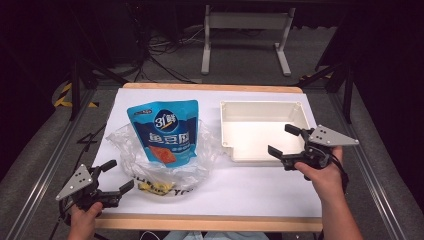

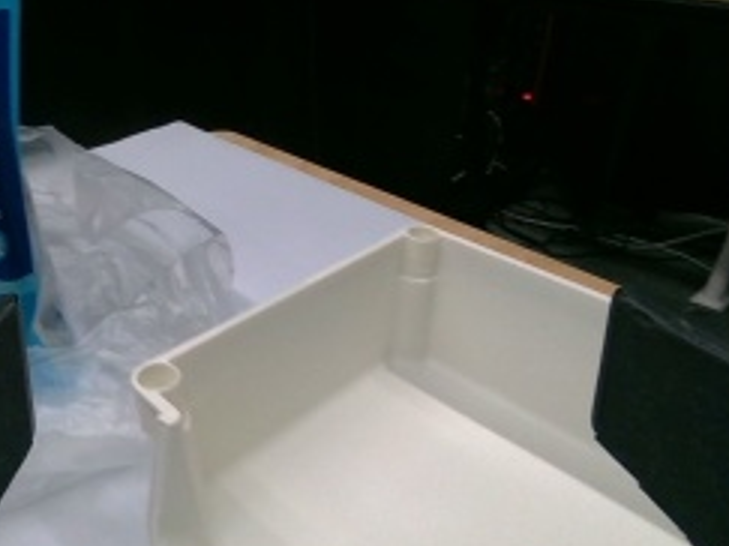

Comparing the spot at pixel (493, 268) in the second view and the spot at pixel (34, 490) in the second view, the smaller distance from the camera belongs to the spot at pixel (34, 490) in the second view.
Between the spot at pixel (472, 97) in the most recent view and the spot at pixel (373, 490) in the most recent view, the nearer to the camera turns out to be the spot at pixel (373, 490) in the most recent view.
